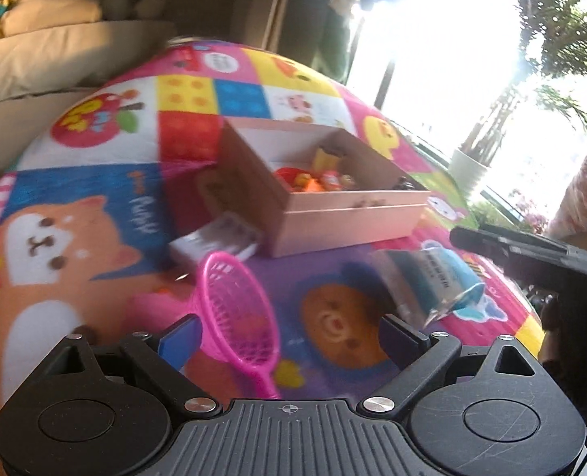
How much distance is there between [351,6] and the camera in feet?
4.19

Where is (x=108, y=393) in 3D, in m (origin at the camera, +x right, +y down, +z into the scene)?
(-0.044, 0.037, 0.055)

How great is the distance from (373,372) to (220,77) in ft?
1.71

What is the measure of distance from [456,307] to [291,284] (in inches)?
6.19

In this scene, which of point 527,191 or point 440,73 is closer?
point 527,191

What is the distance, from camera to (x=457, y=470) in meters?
0.04

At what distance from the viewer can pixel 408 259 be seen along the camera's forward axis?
26.5cm

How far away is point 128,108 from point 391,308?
16.86 inches

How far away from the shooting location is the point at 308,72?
63.7 cm

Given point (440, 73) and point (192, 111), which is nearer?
point (192, 111)

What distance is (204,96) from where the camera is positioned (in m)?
0.44

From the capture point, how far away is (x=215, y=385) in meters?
0.17

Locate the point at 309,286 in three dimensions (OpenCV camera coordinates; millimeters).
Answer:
(14, 43, 262)

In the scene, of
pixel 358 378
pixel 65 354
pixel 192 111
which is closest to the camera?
pixel 65 354

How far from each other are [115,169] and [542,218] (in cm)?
169.8

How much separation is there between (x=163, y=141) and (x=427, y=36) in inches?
108.57

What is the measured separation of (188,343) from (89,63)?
121.5 cm

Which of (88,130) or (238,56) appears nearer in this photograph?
(88,130)

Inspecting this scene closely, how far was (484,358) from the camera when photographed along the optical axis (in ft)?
0.26

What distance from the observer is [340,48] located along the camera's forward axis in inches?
54.63

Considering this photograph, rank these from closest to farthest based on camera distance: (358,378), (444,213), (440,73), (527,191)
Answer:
(358,378) → (444,213) → (527,191) → (440,73)

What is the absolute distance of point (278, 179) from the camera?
0.835 ft

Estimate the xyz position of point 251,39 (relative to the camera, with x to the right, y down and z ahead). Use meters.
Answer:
(-0.129, -0.631, 0.805)
